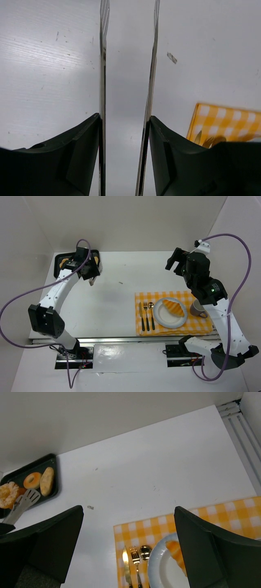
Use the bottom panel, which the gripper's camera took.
Determine the distance from the orange pastry at x=7, y=494 to the long roll at x=47, y=480. Use inches. Format: JSON -> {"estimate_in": 7.1}
Tell me how wide the long roll at x=47, y=480 is. Use inches. Format: JSON -> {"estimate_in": 2.3}
how long the long roll at x=47, y=480 is? Use inches. Format: JSON -> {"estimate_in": 5.3}
